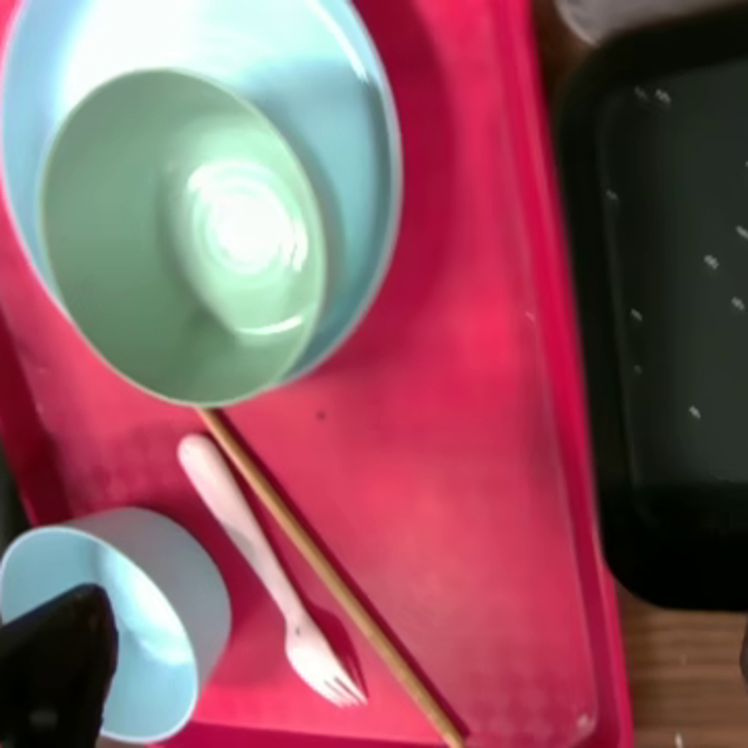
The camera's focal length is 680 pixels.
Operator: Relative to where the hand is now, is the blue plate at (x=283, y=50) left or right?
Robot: Left.
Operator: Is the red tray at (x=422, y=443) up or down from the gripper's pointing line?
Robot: Down.
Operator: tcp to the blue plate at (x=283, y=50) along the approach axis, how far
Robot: 205 millimetres.
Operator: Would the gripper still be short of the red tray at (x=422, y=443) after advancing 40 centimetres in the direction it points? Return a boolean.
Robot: False
